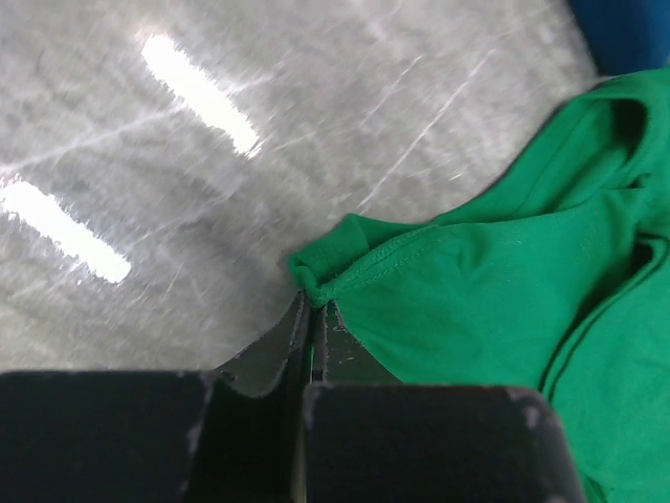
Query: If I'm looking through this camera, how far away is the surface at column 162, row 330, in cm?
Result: 15.6
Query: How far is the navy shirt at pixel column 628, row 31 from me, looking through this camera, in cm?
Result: 16.5
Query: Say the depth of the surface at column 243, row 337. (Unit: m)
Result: 0.166
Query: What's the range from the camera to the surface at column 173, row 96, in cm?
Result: 14.0
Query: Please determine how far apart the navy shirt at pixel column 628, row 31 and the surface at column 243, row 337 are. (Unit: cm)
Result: 20.0
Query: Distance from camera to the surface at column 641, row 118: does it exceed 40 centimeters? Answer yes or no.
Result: No
